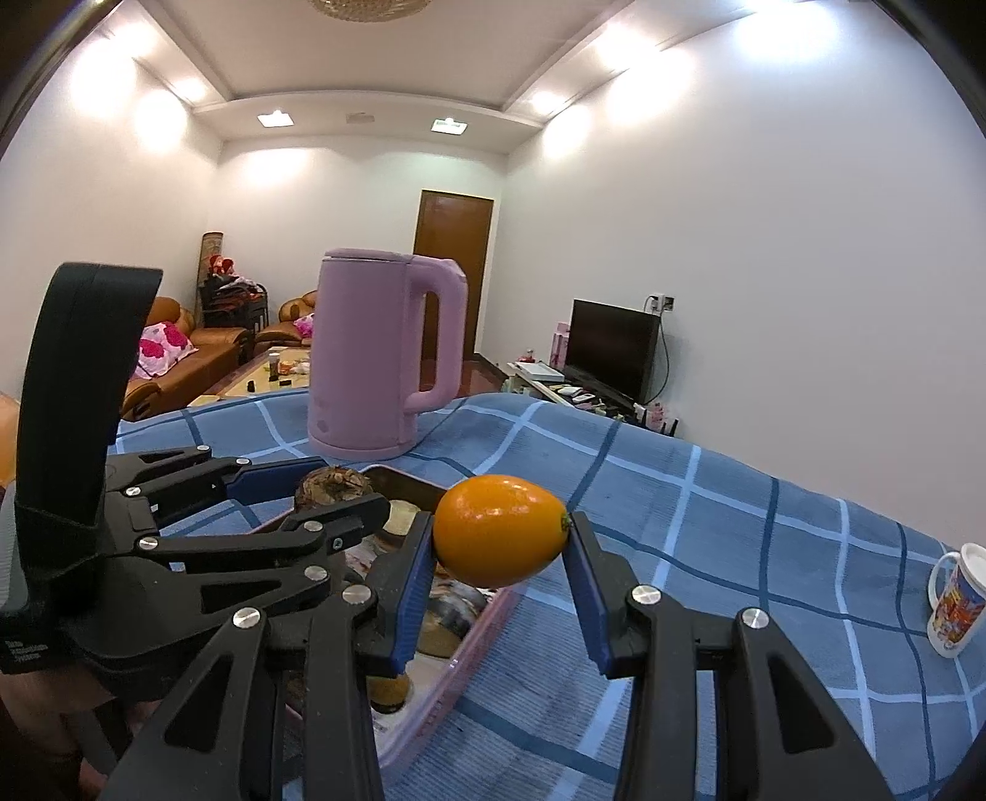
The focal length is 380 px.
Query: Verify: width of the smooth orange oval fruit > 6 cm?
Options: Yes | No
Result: No
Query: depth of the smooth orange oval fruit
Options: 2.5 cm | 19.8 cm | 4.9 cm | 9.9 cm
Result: 9.9 cm
